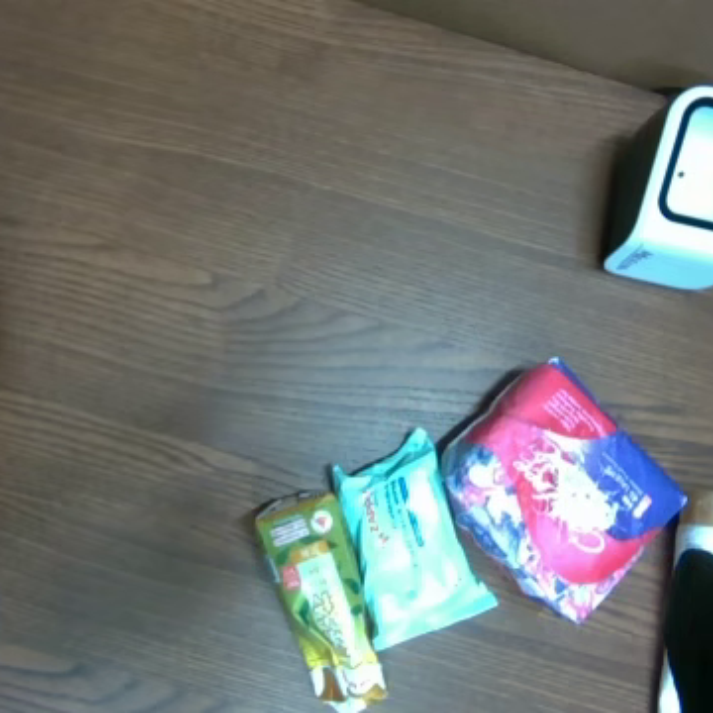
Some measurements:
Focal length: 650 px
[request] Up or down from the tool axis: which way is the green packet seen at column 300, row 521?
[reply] Down
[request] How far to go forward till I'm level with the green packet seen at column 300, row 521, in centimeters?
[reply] Approx. 25.7 centimeters
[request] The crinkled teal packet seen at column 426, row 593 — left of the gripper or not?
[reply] No
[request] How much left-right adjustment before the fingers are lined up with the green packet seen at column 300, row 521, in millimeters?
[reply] 12 millimeters to the left
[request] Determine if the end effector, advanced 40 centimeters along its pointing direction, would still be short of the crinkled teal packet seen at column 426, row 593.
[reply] No
